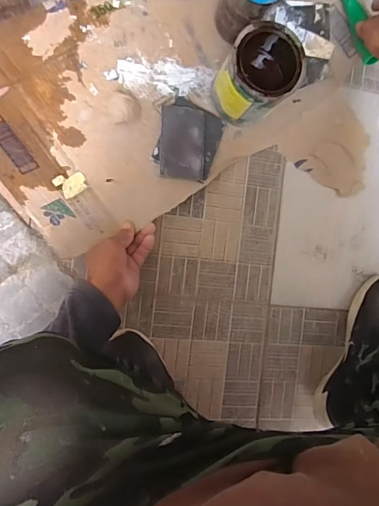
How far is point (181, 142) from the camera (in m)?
0.60
